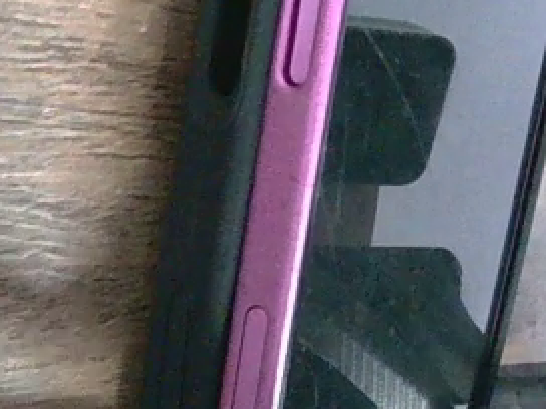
- lens-to-point (79, 91) distance: 8.4 centimeters
- lens-to-point (33, 245) distance: 8.4 centimeters
- depth reading for point (157, 405): 9.5 centimeters
